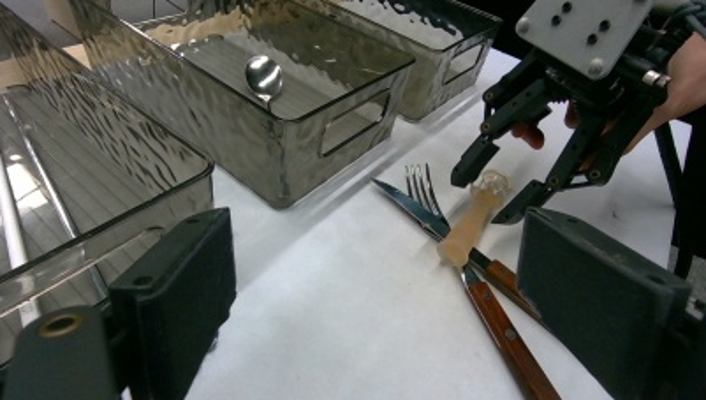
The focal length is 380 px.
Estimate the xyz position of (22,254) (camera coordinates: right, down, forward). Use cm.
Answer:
(-18.2, 3.0, 20.5)

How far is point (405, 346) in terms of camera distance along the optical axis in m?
0.216

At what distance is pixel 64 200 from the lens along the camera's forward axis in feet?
0.797

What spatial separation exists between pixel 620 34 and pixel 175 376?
0.231 m

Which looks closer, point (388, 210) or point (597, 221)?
point (388, 210)

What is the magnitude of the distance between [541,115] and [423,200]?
4.12 inches

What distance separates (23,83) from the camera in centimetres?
31.5

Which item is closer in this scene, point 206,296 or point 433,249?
point 206,296

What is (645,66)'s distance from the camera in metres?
0.205

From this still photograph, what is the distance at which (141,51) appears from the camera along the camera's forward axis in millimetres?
278

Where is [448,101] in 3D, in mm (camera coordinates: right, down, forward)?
(106, -110, 429)

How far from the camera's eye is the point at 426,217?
0.930 ft

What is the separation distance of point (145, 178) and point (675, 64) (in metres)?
0.339

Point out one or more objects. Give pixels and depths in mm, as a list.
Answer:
- beige handle (465, 233): 260 mm

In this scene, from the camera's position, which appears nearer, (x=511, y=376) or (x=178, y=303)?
(x=178, y=303)

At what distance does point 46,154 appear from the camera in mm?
269

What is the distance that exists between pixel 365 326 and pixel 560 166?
155 mm

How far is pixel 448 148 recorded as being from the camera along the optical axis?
1.197ft
